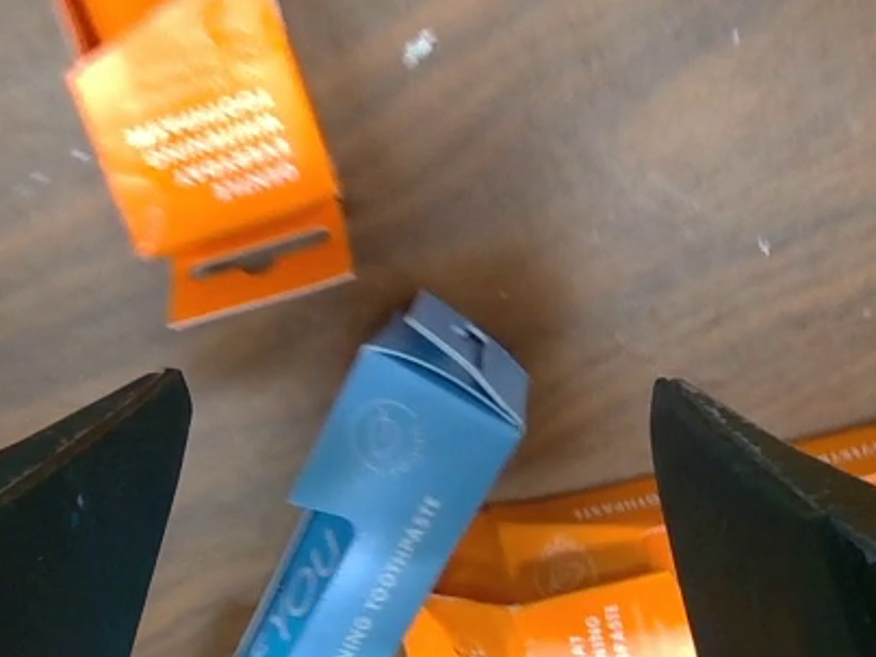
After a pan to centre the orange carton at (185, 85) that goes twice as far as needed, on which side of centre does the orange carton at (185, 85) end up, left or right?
right
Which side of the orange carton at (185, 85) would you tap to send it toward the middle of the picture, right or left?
left
